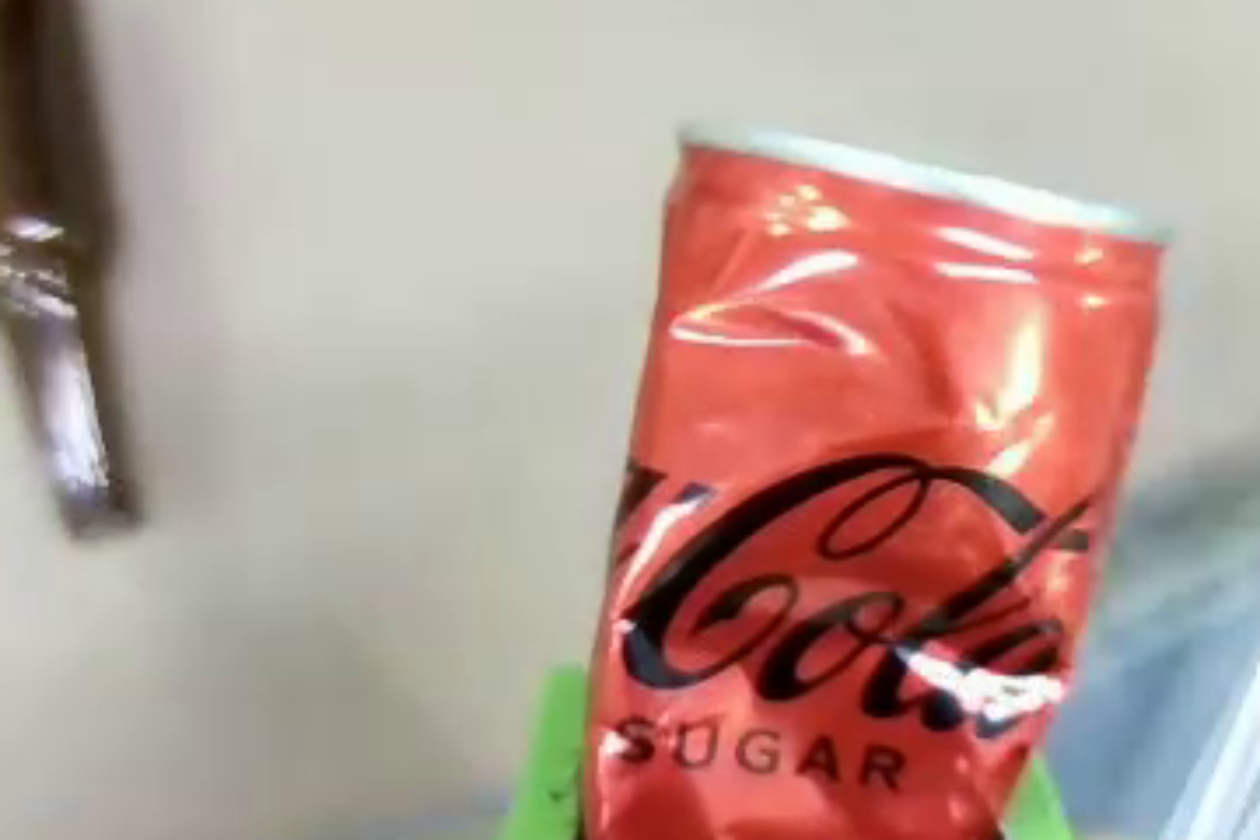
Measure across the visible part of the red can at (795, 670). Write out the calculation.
True size ≈ 4.4 cm
Endpoints: (599, 638), (1055, 713)
Apparent size = √((1055 - 599)² + (713 - 638)²) = 462 px
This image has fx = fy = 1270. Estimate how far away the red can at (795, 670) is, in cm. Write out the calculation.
Distance = focal length · true size / apparent size = 1270 · 4.4 / 462 = 12.1 cm
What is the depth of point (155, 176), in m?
0.374
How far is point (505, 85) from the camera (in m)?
0.398
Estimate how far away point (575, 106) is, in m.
0.402
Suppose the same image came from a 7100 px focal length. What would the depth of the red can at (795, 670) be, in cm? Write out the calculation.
Distance = focal length · true size / apparent size = 7100 · 4.4 / 462 = 67.6 cm
